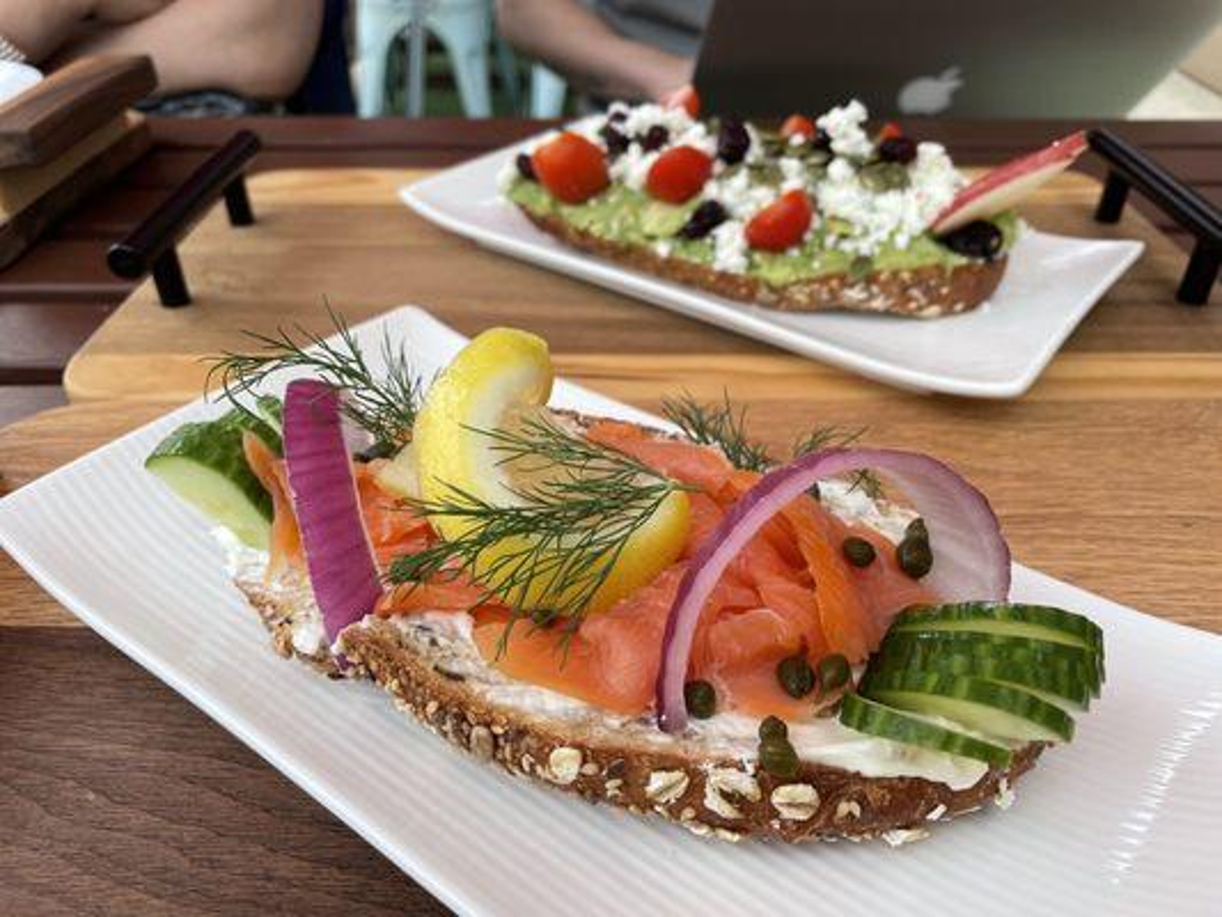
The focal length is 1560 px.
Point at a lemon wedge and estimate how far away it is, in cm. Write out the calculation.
Position in the image: (494, 480)
Edge pixels: (436, 379), (627, 592)
Size in the image = √((627 - 436)² + (592 - 379)²) = 286 px
True size ≈ 5.6 cm
Depth = focal length × true size / size in the image = 1560 × 5.6 / 286 = 30.5 cm
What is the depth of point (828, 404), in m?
0.421
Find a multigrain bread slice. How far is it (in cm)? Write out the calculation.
Position in the image: (601, 737)
Edge pixels: (244, 592), (1000, 798)
Size in the image = √((1000 - 244)² + (798 - 592)²) = 784 px
True size ≈ 14.4 cm
Depth = focal length × true size / size in the image = 1560 × 14.4 / 784 = 28.7 cm
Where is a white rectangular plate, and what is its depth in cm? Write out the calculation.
Position in the image: (835, 340)
Edge pixels: (402, 196), (1076, 326)
Size in the image = √((1076 - 402)² + (326 - 196)²) = 686 px
True size ≈ 20.2 cm
Depth = focal length × true size / size in the image = 1560 × 20.2 / 686 = 45.9 cm
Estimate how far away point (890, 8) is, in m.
0.544
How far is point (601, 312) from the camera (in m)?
0.477
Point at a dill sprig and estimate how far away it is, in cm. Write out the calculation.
Position in the image: (542, 523)
Edge pixels: (393, 583), (656, 473)
Size in the image = √((656 - 393)² + (583 - 473)²) = 285 px
True size ≈ 5.4 cm
Depth = focal length × true size / size in the image = 1560 × 5.4 / 285 = 29.6 cm
